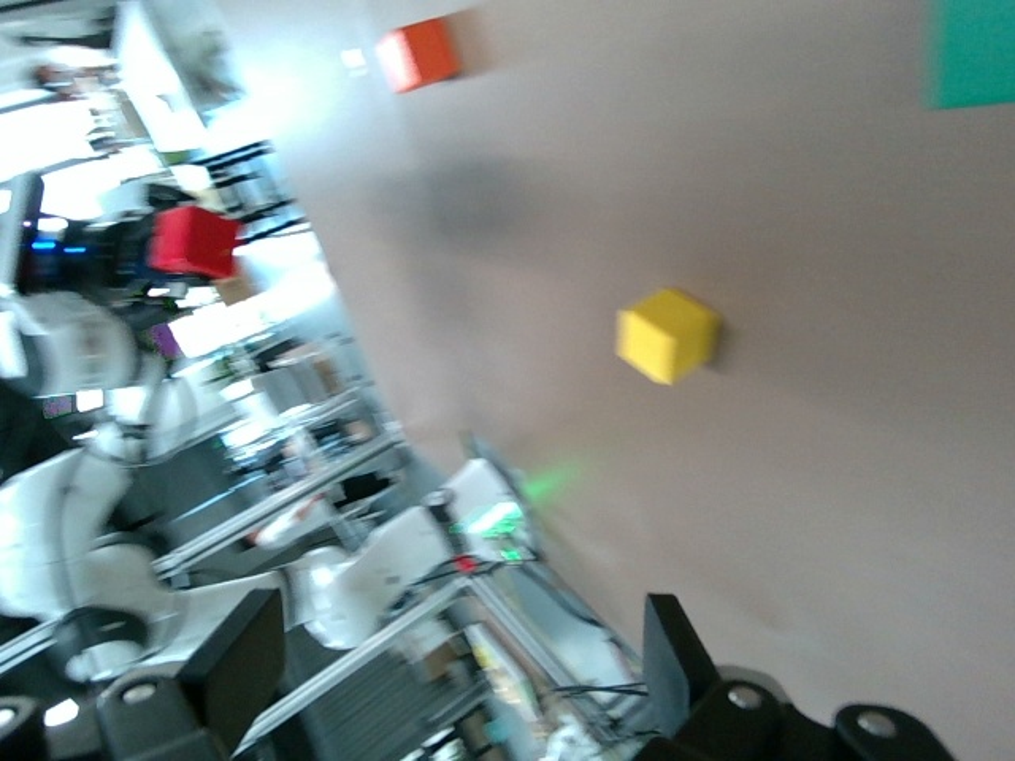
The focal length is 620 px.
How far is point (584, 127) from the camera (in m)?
0.489
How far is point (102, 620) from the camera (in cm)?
70.4
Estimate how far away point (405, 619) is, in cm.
136.5
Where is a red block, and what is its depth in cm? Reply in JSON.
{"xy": [417, 54], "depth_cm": 58.4}
